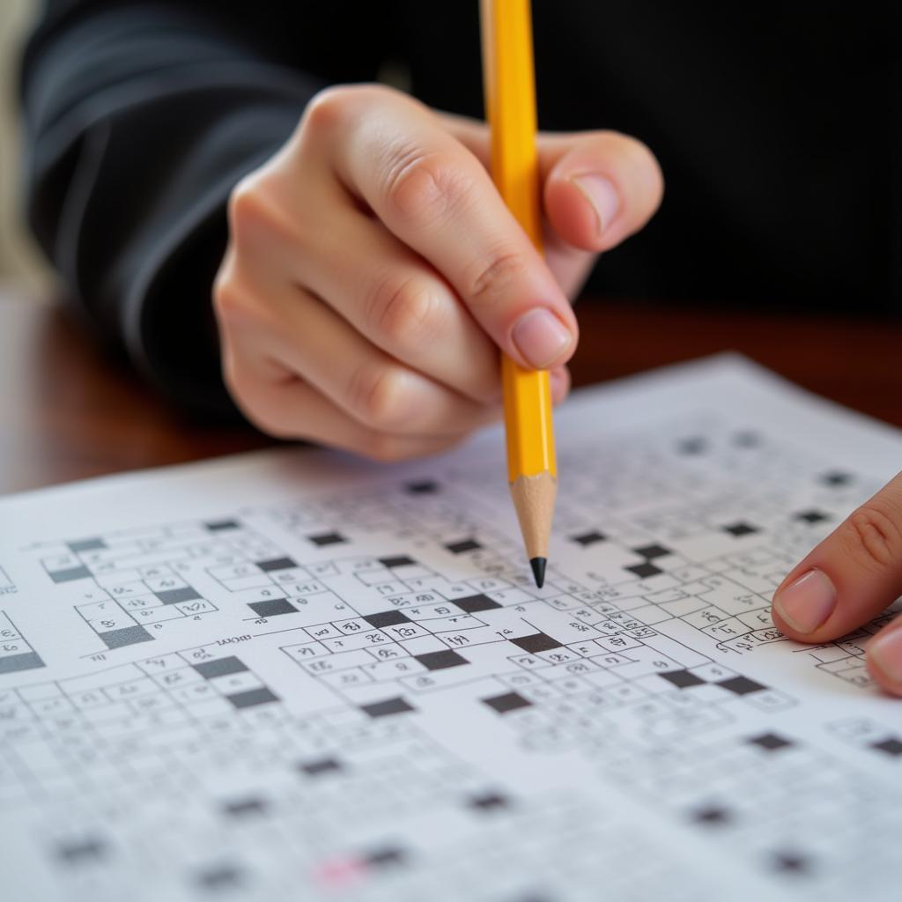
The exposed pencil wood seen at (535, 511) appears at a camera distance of 11 inches.
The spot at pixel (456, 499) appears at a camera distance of 12 inches.
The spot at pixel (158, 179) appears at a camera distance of 15 inches.
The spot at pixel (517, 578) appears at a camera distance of 11 inches.
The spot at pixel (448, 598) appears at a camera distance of 11 inches.
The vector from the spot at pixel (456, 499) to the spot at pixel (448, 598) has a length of 2 inches.
